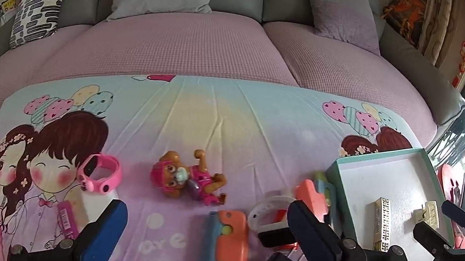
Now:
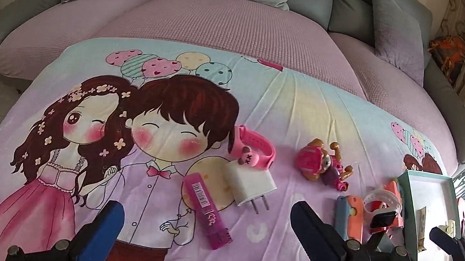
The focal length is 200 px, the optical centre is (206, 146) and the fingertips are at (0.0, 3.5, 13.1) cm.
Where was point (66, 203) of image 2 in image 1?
out of view
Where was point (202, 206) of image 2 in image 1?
[65, 229]
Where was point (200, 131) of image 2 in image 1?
[73, 163]
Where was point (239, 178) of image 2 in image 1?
[84, 203]
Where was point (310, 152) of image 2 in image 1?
[156, 169]
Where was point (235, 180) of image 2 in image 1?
[83, 205]
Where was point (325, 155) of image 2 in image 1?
[178, 168]
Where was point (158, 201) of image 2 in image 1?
[44, 225]
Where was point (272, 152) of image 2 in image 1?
[113, 175]
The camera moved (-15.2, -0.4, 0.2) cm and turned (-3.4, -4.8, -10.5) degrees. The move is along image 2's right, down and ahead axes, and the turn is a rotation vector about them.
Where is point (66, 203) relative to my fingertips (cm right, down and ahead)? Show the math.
In image 1: out of view, so can't triangulate
Depth ≈ 17.1 cm
Right of the camera ≈ -15.0 cm
Down from the camera ≈ 6.2 cm
From the fingertips = (right, down, depth) − fingertips = (-15.0, 6.2, 17.1) − (0.0, 3.5, 13.1) = (-15.0, 2.7, 4.0) cm
Is that point where the fingertips would close? no
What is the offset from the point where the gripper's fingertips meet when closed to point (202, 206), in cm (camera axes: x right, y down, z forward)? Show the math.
In image 1: (65, 229)
Lens distortion: too large to triangulate
Depth ≈ 18.3 cm
Right of the camera ≈ -0.3 cm
Down from the camera ≈ 5.7 cm
From the fingertips = (right, down, depth) − fingertips = (-0.3, 5.7, 18.3) − (0.0, 3.5, 13.1) = (-0.3, 2.2, 5.2) cm
Is that point where the fingertips would close? no
